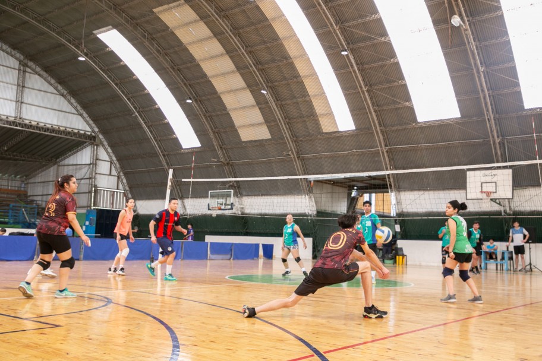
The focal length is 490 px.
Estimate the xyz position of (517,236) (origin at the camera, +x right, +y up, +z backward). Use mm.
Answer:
(10334, -2331, -20531)

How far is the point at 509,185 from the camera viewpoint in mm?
23141

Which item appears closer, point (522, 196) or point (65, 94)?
point (522, 196)

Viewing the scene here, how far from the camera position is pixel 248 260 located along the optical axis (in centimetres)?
2545

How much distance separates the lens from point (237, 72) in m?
28.9

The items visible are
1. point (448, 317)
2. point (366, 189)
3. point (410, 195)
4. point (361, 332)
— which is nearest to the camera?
point (361, 332)

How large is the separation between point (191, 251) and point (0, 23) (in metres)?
20.1

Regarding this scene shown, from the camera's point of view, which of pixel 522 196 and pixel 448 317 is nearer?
pixel 448 317

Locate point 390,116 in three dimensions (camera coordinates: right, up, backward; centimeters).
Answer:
(657, 352, -2700)

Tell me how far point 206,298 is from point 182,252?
15486 mm

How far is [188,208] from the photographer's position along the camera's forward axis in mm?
37438

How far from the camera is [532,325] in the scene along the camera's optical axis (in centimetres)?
623

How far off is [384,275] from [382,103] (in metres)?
21.9

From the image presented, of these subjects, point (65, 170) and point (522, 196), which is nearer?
point (522, 196)

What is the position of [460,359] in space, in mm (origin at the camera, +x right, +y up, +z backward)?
(1602, -1512, -4129)

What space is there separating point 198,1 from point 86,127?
57.0 feet

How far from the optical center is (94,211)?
124 ft

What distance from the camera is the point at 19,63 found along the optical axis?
3381 cm

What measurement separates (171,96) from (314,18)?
1253 centimetres

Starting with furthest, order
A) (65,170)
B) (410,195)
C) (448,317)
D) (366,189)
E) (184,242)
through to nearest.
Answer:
(65,170) → (366,189) → (410,195) → (184,242) → (448,317)

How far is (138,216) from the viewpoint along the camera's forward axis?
3978cm

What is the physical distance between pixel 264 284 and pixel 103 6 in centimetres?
2153

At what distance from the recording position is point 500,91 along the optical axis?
23.9 metres
